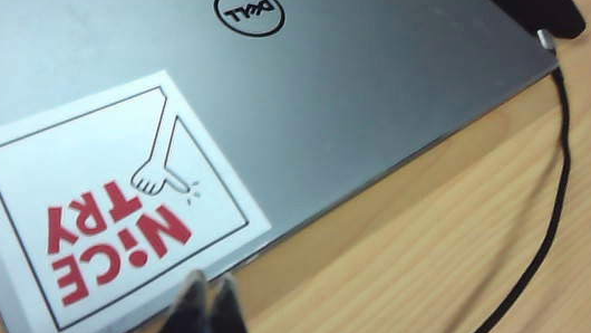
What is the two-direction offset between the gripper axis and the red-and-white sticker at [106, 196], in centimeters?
left by 5.1, down by 5.0
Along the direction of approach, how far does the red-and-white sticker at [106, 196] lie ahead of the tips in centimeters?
8.8
